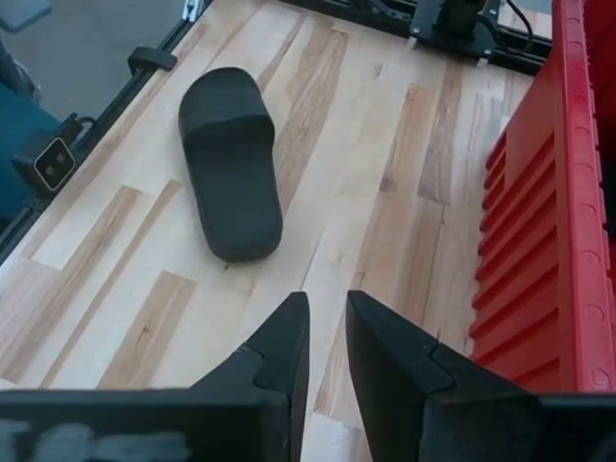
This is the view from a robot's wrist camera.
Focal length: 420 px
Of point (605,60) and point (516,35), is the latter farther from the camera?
yes
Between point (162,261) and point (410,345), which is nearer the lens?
point (410,345)
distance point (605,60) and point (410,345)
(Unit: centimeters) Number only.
46.5
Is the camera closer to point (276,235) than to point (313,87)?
yes
